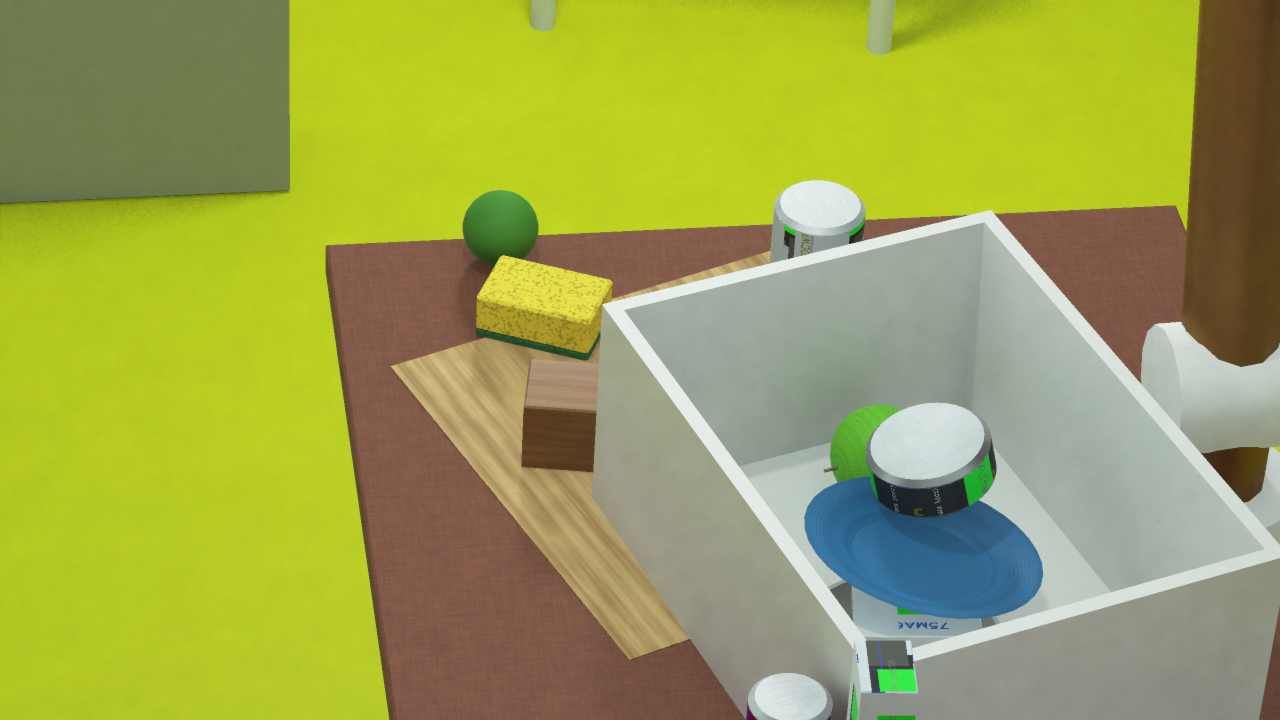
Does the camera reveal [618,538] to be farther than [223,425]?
No

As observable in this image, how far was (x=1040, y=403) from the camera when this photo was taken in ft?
9.997

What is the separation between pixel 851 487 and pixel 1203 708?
282 mm

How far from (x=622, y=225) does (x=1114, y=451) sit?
173.5 centimetres

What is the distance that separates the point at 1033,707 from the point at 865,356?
39.8 cm

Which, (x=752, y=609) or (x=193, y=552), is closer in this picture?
(x=752, y=609)

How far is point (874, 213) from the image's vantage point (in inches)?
184.56

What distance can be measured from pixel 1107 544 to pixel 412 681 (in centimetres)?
48.8

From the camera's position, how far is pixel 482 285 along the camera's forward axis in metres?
3.262

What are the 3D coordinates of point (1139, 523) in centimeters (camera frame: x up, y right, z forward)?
(-11.0, 33.7, 295.1)

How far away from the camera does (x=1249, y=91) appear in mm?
2895

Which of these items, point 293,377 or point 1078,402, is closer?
point 1078,402

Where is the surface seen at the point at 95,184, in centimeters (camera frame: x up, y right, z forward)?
(18.5, -57.5, 462.5)

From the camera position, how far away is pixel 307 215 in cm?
463.7

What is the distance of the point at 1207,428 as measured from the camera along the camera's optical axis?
2.980m

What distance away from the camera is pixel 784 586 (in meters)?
2.784

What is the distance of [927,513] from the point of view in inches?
114.67
